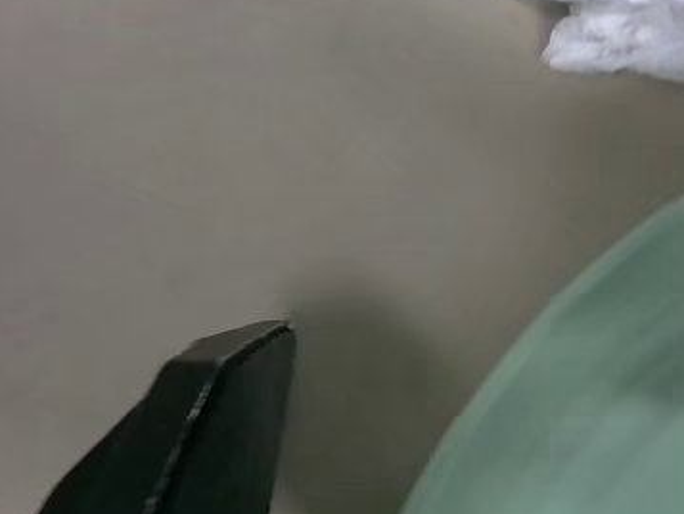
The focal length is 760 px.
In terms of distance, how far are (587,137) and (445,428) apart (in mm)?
53

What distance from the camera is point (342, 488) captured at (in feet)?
0.35

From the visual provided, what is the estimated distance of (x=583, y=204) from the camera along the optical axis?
0.12m

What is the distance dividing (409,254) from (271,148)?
1.08 inches

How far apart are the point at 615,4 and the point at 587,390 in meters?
0.06

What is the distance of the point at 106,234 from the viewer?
0.386 ft

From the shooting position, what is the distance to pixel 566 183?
120 mm

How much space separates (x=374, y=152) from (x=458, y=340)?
0.03 metres

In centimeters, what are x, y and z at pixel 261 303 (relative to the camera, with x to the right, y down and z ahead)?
(-1.2, 0.7, 11.5)

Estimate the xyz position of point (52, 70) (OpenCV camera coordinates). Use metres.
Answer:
(-0.045, -0.029, 0.123)

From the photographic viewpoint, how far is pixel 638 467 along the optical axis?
0.11 m

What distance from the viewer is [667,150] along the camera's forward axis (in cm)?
12.0

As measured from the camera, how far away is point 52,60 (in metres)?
0.12

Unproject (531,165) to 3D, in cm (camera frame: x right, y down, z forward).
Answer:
(3.1, -1.5, 12.1)

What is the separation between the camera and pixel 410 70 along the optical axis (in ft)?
0.41

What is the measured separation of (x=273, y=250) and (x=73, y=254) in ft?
0.10

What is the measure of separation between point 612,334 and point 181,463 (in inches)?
2.72

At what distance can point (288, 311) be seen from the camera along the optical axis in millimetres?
115
